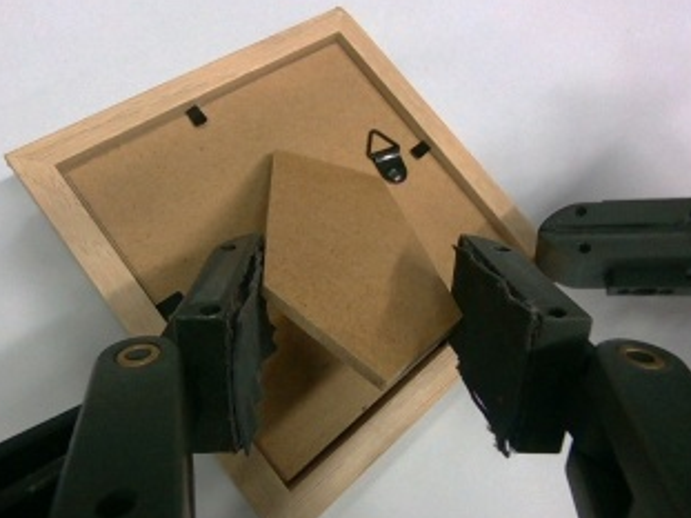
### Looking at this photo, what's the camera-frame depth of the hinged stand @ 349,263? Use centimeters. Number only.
9.7

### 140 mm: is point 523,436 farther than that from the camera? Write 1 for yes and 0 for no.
0

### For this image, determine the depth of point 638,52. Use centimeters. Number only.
26.5

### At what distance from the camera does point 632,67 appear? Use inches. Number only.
10.2

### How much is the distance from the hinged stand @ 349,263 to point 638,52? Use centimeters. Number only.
25.4

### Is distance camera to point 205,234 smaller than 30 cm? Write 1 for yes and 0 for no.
1

